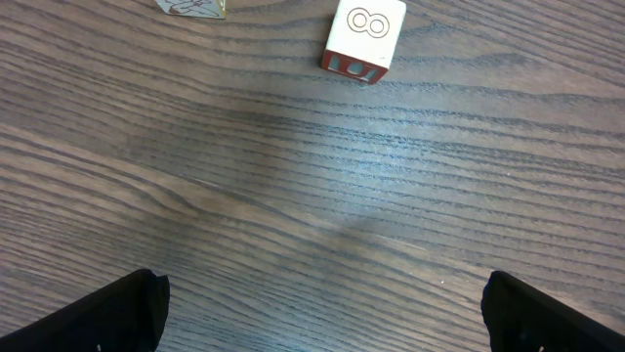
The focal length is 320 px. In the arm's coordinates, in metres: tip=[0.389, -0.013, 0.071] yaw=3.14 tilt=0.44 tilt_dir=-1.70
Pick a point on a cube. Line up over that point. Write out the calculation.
Cube: pixel (367, 22)
Spot straight below the gripper: (303, 237)
Gap right in the picture ≈ 0.028 m
Gap up in the picture ≈ 0.102 m
Picture right, in the arm's axes = (cos(yaw), sin(yaw)) = (cos(3.14), sin(3.14)) = (-1.000, 0.002)
Picture up, in the arm's axes = (-sin(yaw), cos(yaw)) = (-0.002, -1.000)
Move = gap right × picture right + gap up × picture up = 0.028 × (-1.000, 0.002) + 0.102 × (-0.002, -1.000) = (-0.028, -0.102) m
Target = tip + move = (0.389, -0.013) + (-0.028, -0.102) = (0.361, -0.115) m
Distance to move = √((-0.028)² + (-0.102)²) = 0.106 m
Lined up to begin with (within 0.02 m)? 0.106 ≥ 0.02, so no
